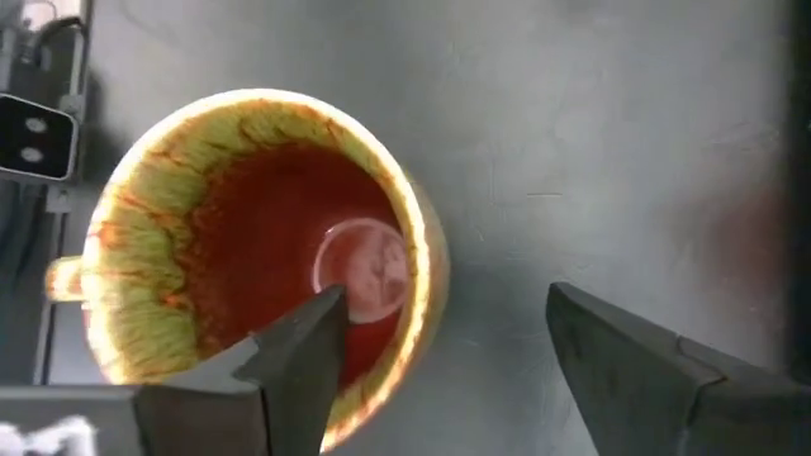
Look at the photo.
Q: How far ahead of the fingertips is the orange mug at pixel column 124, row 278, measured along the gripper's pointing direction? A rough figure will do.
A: 15 mm.
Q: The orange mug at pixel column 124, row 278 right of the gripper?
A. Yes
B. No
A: B
